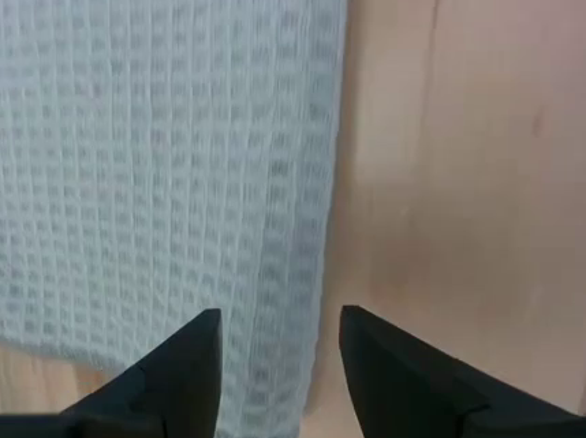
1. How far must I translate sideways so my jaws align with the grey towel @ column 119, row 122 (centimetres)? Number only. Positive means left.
4.9
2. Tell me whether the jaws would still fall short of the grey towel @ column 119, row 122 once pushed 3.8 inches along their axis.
Nope.
